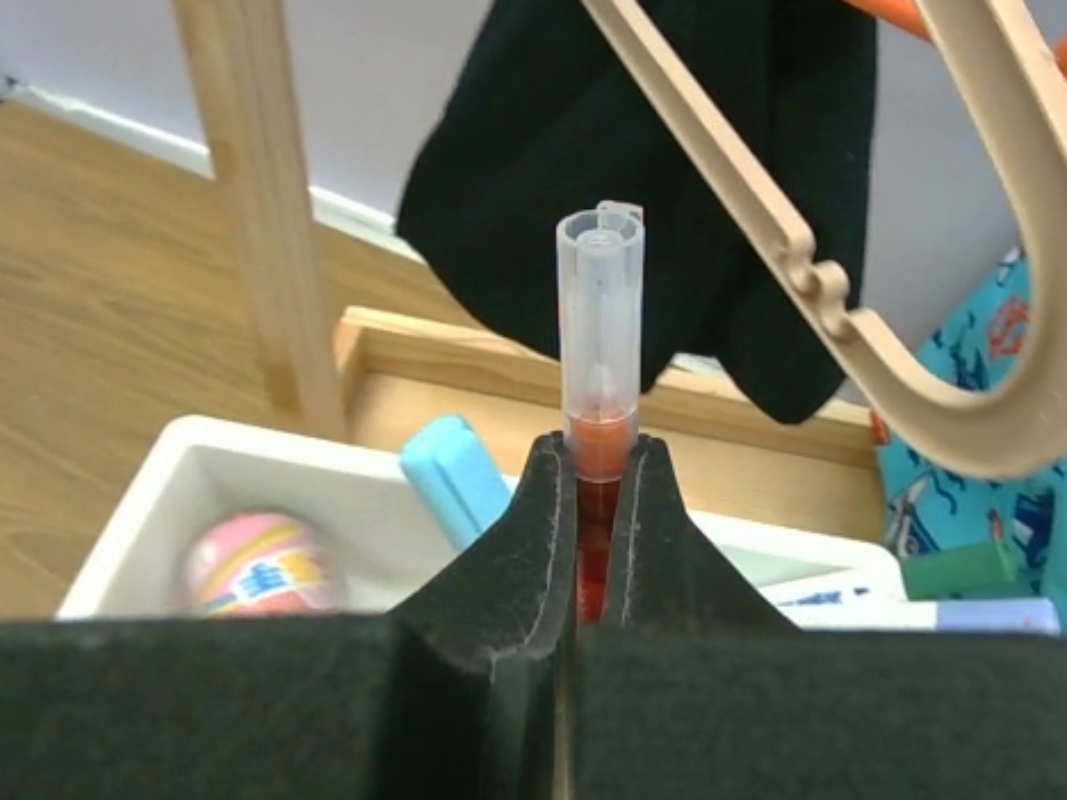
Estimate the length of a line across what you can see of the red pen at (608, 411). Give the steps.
True size ≈ 1.0 cm
Edge pixels: (564, 411), (637, 411)
Size in the image = 637 − 564 = 73 px
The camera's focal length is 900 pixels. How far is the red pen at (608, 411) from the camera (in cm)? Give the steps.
Distance from the camera = focal length × true size / size in the image = 900 × 1.0 / 73 = 12.3 cm
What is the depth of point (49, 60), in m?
0.763
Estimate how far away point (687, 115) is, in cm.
23.8
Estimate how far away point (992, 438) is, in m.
0.165
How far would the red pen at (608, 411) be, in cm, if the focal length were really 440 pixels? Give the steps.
Distance from the camera = focal length × true size / size in the image = 440 × 1.0 / 73 = 6.0 cm
